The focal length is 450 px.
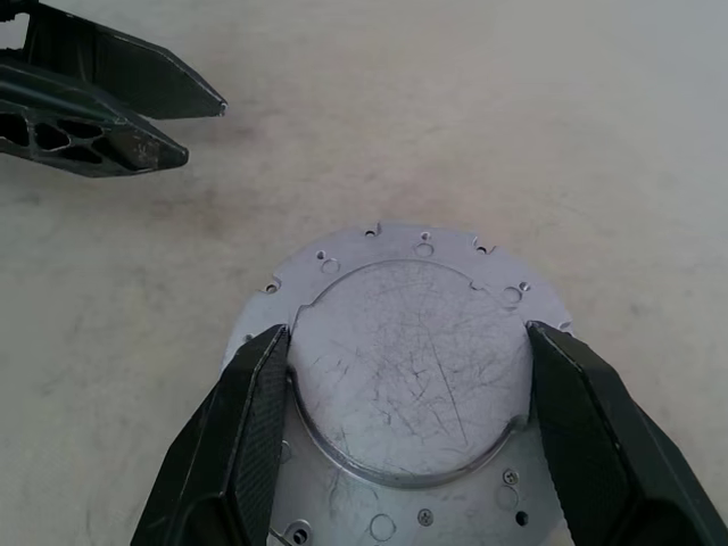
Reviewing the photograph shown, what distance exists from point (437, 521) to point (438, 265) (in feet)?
0.192

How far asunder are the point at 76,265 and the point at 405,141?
13.6 cm

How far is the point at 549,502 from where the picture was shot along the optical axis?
0.085 metres

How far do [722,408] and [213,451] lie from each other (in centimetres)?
14.1

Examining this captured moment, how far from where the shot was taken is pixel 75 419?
0.126m

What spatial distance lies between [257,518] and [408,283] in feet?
0.202

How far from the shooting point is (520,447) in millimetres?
91

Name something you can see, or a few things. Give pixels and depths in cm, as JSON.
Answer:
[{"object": "lid", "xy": [410, 377], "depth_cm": 9.7}]

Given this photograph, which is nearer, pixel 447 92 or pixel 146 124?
pixel 146 124

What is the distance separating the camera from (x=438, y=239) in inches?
4.85

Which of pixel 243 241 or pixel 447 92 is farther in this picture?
pixel 447 92

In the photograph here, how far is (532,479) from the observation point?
0.287ft

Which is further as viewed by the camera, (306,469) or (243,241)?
(243,241)

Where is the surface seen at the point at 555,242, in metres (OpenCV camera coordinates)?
(0.071, -0.010, 0.160)

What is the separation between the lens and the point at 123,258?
15.9 cm

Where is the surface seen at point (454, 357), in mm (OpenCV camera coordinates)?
(21, 19, 99)

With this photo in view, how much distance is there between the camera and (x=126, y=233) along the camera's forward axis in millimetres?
166

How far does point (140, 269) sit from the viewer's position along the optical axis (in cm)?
15.6
